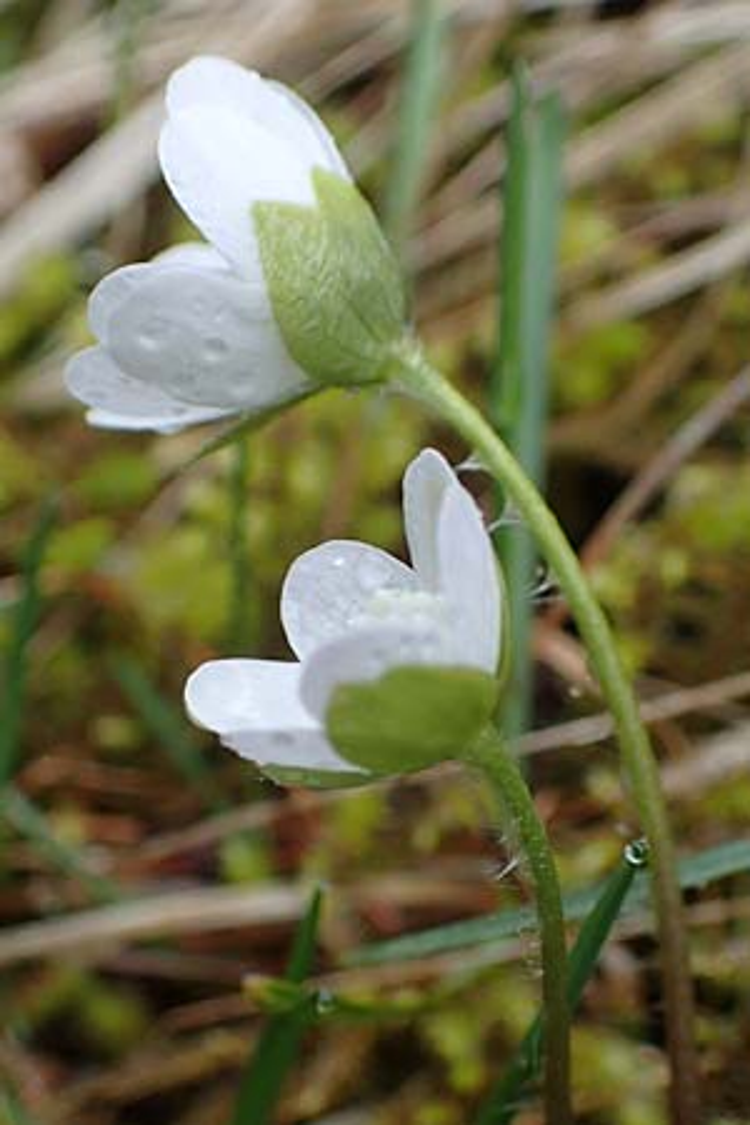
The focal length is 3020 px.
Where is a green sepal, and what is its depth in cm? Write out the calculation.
Location: (331, 283)
Edge pixels: (313, 171), (358, 383)
Span in pixels = √((358 − 313)² + (383 − 171)²) = 217 px
Physical span ≈ 1.2 cm
Distance = focal length × physical span / span in pixels = 3020 × 1.2 / 217 = 16.7 cm
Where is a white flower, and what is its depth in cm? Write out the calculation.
Location: (221, 283)
Edge pixels: (156, 428), (261, 78)
Span in pixels = √((261 − 156)² + (428 − 78)²) = 365 px
Physical span ≈ 2.0 cm
Distance = focal length × physical span / span in pixels = 3020 × 2.0 / 365 = 16.5 cm
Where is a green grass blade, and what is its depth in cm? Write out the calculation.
Location: (526, 348)
Edge pixels: (516, 733), (521, 73)
Span in pixels = √((521 − 516)² + (733 − 73)²) = 660 px
Physical span ≈ 4.7 cm
Distance = focal length × physical span / span in pixels = 3020 × 4.7 / 660 = 21.5 cm
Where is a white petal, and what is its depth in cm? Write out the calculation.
Location: (203, 341)
Edge pixels: (118, 306), (306, 383)
Span in pixels = √((306 − 118)² + (383 − 306)²) = 203 px
Physical span ≈ 1.1 cm
Distance = focal length × physical span / span in pixels = 3020 × 1.1 / 203 = 16.4 cm
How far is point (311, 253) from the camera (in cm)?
16.2
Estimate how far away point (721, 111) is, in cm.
26.8
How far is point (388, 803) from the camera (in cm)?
21.8
